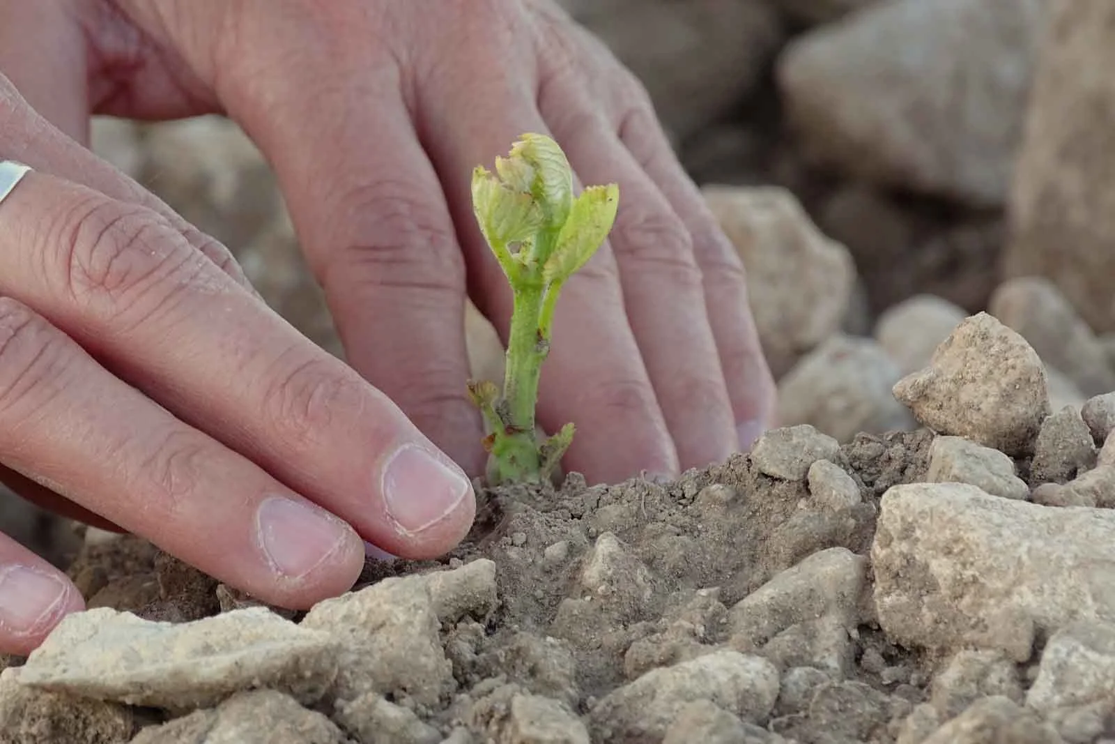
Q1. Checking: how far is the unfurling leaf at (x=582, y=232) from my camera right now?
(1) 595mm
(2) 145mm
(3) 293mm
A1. (3) 293mm

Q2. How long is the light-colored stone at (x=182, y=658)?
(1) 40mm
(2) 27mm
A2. (1) 40mm

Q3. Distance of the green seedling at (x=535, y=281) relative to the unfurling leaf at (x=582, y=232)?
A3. 11mm

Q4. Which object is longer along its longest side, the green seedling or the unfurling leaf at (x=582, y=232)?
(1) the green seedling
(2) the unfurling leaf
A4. (1) the green seedling

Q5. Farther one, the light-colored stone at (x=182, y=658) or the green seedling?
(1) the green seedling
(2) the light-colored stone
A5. (1) the green seedling

